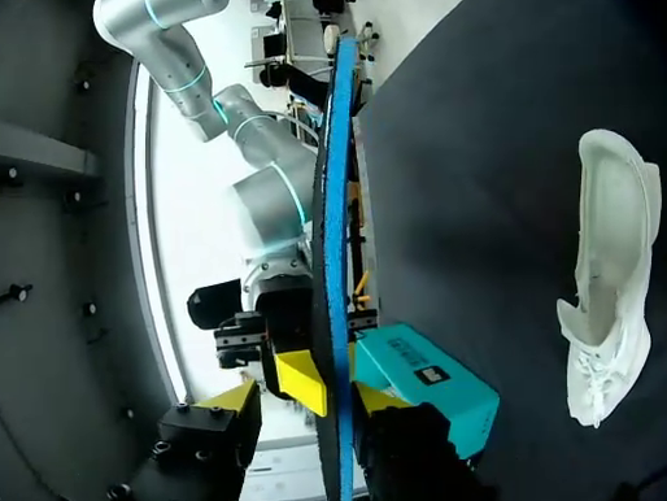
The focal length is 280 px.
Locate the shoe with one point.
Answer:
[613, 273]

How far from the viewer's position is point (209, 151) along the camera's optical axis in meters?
2.83

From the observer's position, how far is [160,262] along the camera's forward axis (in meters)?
2.82

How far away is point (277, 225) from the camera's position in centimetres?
34.9

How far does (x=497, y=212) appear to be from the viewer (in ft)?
1.23

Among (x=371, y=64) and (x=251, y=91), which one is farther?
(x=251, y=91)

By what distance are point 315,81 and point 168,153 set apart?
6.328 ft

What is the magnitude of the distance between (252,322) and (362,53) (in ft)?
9.64

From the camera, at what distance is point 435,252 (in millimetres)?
565

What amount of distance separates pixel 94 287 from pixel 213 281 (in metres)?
1.55

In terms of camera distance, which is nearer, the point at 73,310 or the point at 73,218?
the point at 73,310

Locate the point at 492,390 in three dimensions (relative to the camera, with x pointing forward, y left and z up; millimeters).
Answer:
(373, -285, -230)

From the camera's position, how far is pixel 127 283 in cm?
240.6

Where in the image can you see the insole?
(334, 221)

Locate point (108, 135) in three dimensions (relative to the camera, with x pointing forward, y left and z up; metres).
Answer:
(2.178, 2.532, 1.449)

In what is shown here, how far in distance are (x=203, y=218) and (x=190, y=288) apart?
0.85 metres

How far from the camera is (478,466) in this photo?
1.195 feet

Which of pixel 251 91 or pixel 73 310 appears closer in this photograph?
pixel 73 310

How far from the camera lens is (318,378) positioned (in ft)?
0.41
